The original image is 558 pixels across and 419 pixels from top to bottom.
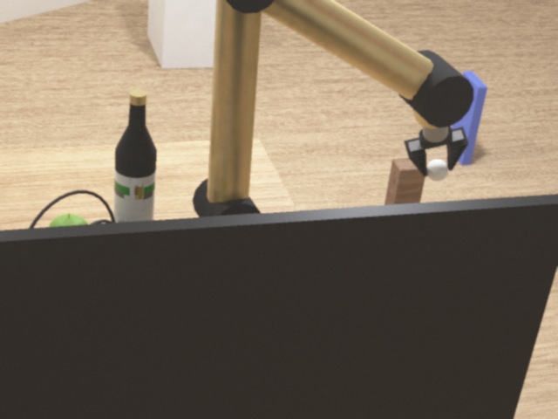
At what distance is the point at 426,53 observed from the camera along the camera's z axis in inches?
73.32

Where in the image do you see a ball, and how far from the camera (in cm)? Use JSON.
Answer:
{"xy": [437, 170], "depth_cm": 208.0}

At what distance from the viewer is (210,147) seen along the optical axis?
1871 millimetres

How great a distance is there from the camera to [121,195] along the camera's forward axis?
1966mm

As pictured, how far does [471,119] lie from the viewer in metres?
3.922

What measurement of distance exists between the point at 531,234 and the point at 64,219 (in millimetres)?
980

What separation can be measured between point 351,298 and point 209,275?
0.173 metres

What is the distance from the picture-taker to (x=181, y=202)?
7.129 feet

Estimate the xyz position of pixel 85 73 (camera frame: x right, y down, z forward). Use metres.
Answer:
(-0.783, -0.547, 4.362)

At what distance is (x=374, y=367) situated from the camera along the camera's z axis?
4.175ft

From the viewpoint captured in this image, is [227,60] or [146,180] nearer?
[227,60]

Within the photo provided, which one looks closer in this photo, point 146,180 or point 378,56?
point 378,56

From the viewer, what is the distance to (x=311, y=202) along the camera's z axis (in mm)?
3692

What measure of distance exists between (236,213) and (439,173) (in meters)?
0.433

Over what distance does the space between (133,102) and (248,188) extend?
249 mm

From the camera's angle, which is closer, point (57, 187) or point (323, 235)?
point (323, 235)

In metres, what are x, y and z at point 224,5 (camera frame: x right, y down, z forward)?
(-0.086, -0.323, 1.712)

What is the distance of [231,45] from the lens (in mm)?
1741
